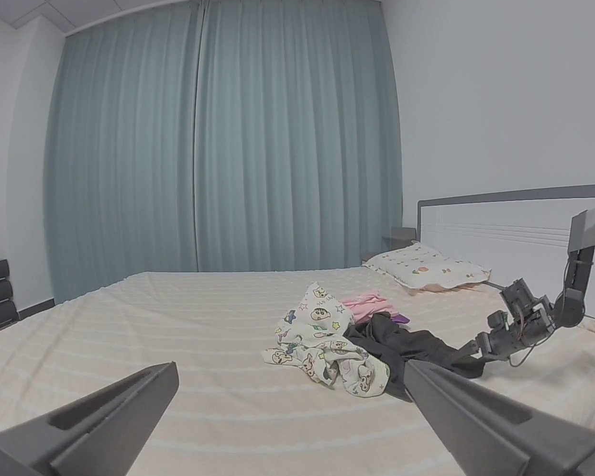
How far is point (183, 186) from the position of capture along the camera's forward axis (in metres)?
1.84

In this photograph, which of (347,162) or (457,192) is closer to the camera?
(457,192)

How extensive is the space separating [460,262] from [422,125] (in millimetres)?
1043

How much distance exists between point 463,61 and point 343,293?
142.9 cm

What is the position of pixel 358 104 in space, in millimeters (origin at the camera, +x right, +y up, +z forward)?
(512, 1111, 1907)

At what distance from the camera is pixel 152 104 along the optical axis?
1.76 m

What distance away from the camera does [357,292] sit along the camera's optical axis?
3.623ft

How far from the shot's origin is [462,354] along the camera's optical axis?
16.49 inches

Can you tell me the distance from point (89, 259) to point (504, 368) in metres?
2.74

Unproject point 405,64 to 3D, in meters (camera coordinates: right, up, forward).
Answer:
(0.879, 1.395, 1.677)

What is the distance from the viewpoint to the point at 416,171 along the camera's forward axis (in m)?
1.74

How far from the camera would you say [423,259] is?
1.30 metres

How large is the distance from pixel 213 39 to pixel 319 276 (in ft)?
7.09

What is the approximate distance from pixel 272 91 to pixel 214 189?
3.042 ft

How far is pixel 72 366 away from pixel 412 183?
2.13 metres

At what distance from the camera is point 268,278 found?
1.43m

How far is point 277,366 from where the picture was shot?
540 mm

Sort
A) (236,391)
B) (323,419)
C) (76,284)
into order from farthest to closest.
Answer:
(76,284) → (236,391) → (323,419)

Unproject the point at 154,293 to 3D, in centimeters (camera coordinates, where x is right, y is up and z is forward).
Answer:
(-69.5, -26.8, 108.4)

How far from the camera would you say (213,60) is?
1.77 m

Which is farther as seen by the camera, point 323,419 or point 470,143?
point 470,143

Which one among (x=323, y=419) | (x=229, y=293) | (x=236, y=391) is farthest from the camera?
(x=229, y=293)

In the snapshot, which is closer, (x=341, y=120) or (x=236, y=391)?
(x=236, y=391)
